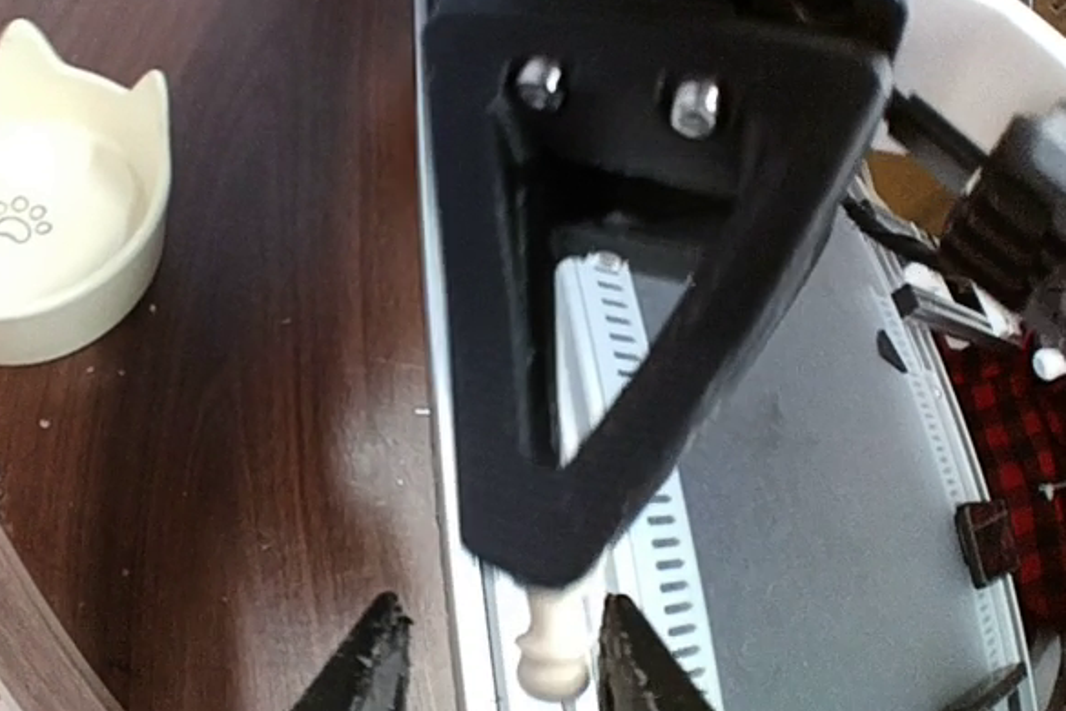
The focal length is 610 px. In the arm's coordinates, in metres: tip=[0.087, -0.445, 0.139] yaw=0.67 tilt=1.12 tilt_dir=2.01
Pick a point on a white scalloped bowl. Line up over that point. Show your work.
White scalloped bowl: pixel (35, 168)
Where the gripper would land: (506, 623)
Offset right in the picture ≈ -0.173 m
Offset up in the picture ≈ 0.156 m
Picture right, in the arm's axes = (cos(yaw), sin(yaw)) = (cos(0.67), sin(0.67)) = (0.784, 0.621)
Picture up, in the arm's axes = (-sin(yaw), cos(yaw)) = (-0.621, 0.784)
Move = offset right * picture right + offset up * picture up = -0.173 * (0.784, 0.621) + 0.156 * (-0.621, 0.784) = (-0.233, 0.015) m
Goal = tip + move = (0.087, -0.445) + (-0.233, 0.015) = (-0.146, -0.430) m
Distance to move = sqrt((-0.233)^2 + 0.015^2) = 0.233 m
Lined up already (within 0.02 m)? 0.233 >= 0.02, so no
